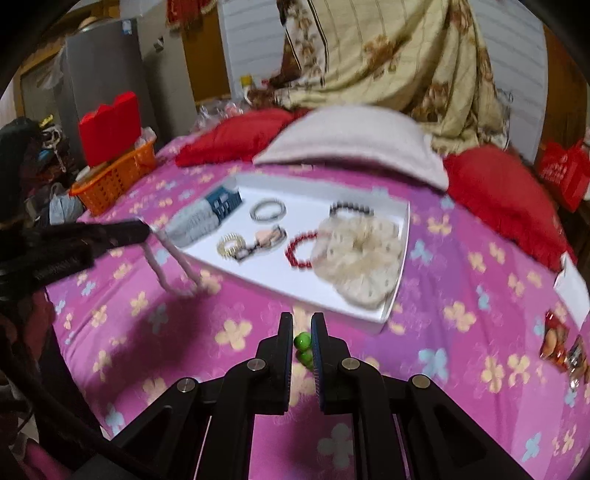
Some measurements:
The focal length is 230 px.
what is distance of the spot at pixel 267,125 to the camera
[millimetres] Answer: 524 millimetres
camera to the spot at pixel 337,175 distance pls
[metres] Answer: 0.443 metres
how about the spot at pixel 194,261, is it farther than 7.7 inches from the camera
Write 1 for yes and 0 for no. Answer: 1
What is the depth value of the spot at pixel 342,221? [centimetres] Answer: 27.3 centimetres
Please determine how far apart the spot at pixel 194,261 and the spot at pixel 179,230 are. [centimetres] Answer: 6.3 centimetres
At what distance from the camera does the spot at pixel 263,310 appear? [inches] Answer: 9.7 inches
